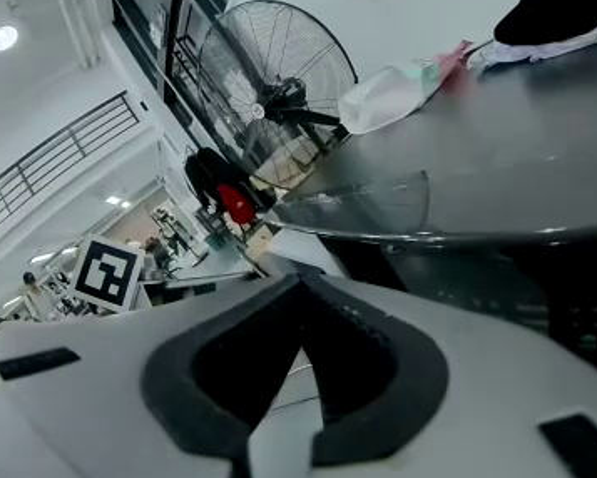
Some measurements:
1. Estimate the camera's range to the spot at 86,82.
It's 363.7cm away.
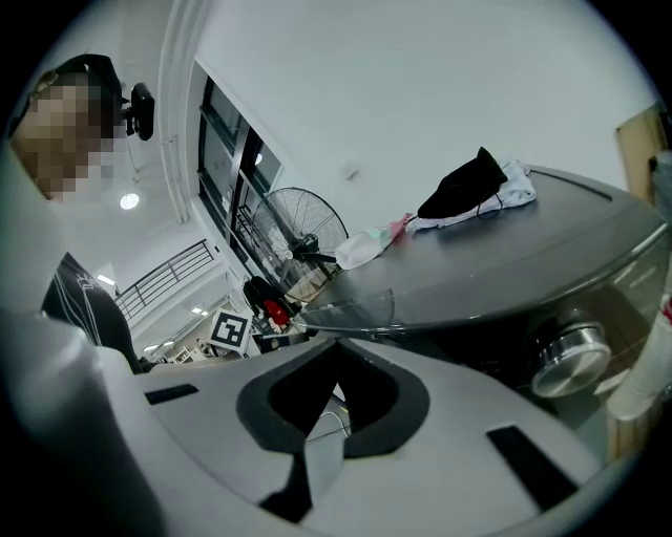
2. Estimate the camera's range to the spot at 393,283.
It's 22.2cm away.
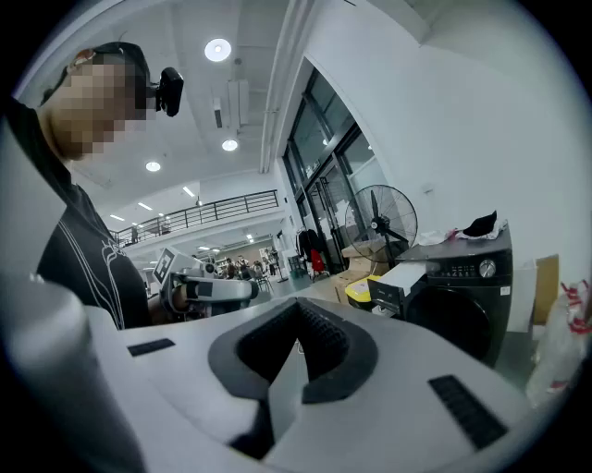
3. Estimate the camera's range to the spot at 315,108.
It's 264.7cm away.
